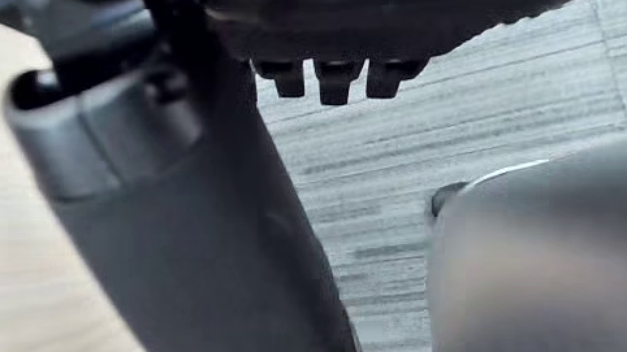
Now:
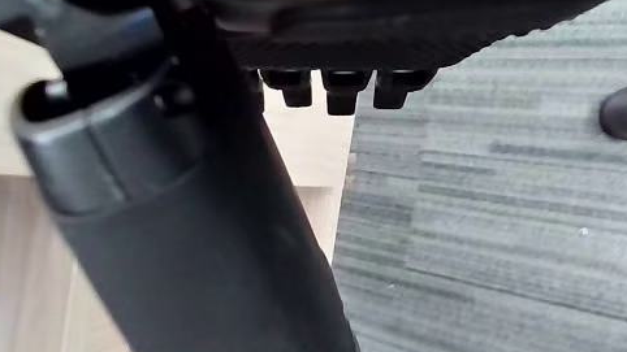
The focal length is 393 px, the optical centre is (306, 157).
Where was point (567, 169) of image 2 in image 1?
[420, 258]
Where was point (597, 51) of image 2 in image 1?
[409, 154]
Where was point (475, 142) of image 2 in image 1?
[342, 252]
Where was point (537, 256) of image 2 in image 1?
[424, 345]
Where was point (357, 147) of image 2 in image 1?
hidden
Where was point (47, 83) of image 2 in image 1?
on the gripper
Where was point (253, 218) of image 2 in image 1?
on the gripper
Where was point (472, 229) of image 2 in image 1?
[364, 335]
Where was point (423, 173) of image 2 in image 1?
hidden
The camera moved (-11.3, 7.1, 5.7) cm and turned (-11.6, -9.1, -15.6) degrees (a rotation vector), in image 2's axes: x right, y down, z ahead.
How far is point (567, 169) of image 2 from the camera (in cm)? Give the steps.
Match in image 1: (420, 258)
Lens distortion: small
Without the rotation = (420, 258) rotated by (11.6, 9.1, 15.6) degrees = (463, 216)
Parallax in x = 463 − 567 = -104 px
Pixels from centre = 463 − 306 = 157 px
Depth = (focal length × move right − pixels from centre × move ahead) ÷ parallax = (393 × (-11.3) − 157 × 5.7) ÷ (-104) = (-4440.9 − 894.9) ÷ (-104) = -5335.8 ÷ (-104) = 51.3 cm
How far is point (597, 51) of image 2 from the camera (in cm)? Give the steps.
Match in image 1: (409, 154)
Lens distortion: small
Without the rotation = (409, 154) rotated by (11.6, 9.1, 15.6) degrees = (489, 111)
Parallax in x = 489 − 597 = -108 px
Pixels from centre = 489 − 306 = 183 px
Depth = (focal length × move right − pixels from centre × move ahead) ÷ parallax = (393 × (-11.3) − 183 × 5.7) ÷ (-108) = (-4440.9 − 1043.1) ÷ (-108) = -5484 ÷ (-108) = 50.8 cm
